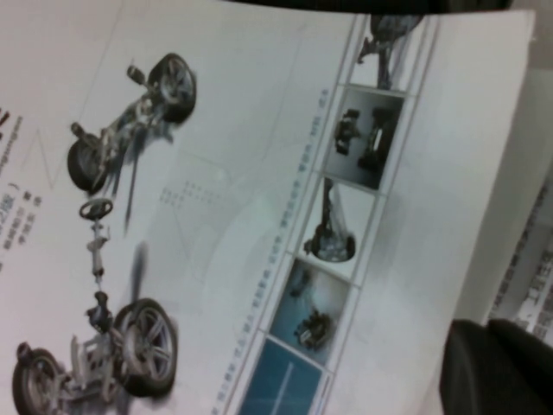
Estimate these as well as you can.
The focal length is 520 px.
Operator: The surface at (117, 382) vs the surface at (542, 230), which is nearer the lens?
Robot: The surface at (542, 230)
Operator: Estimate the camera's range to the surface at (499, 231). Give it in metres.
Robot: 0.153 meters
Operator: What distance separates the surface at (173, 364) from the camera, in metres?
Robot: 0.192 meters
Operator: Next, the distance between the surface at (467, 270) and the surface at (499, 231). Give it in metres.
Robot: 0.015 meters
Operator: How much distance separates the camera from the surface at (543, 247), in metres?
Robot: 0.148 meters
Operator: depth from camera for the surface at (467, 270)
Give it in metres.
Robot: 0.154 meters
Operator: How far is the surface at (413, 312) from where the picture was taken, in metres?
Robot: 0.159 meters
